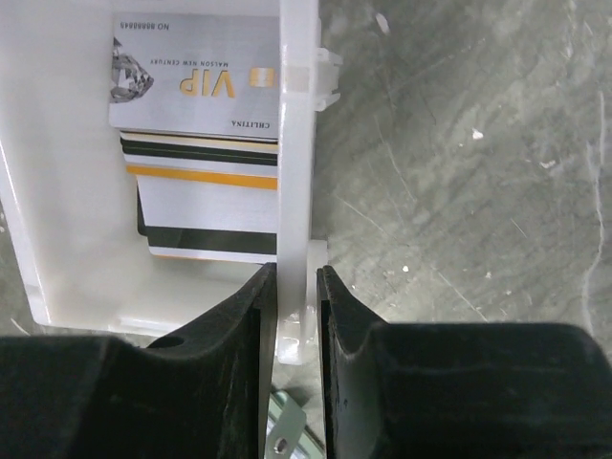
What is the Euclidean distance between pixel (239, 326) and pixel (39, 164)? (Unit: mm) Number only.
137
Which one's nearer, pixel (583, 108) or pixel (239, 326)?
pixel (239, 326)
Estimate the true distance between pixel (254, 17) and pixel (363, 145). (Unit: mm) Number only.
78
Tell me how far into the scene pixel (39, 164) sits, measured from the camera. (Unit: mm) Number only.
162
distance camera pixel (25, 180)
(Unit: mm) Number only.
157
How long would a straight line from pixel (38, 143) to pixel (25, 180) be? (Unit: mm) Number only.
17
